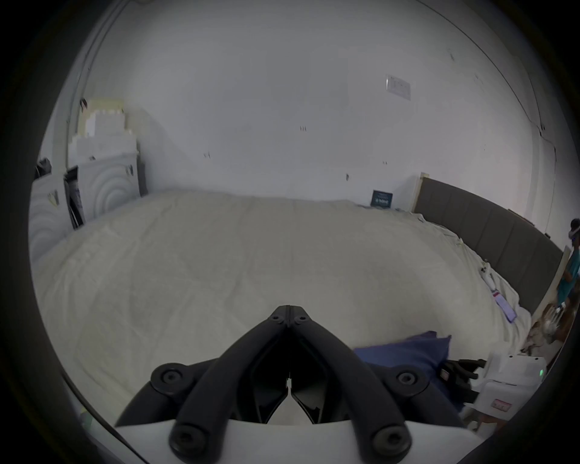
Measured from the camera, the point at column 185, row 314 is 25.6 centimetres away.
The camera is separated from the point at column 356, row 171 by 107.5 centimetres.
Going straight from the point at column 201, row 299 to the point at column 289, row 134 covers 103.0 centimetres.
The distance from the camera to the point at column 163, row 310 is 24.8 centimetres.
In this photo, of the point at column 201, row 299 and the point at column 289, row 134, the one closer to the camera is the point at column 201, row 299.
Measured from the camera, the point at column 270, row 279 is 37.7 centimetres away.
